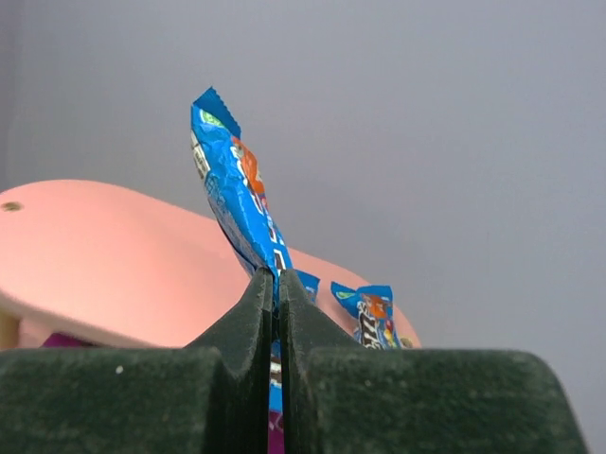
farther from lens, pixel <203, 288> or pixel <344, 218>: pixel <344, 218>
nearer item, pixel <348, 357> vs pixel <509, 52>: pixel <348, 357>
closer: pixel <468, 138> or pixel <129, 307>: pixel <129, 307>
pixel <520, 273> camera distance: 49.7 cm
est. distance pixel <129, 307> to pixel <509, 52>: 43.5 cm
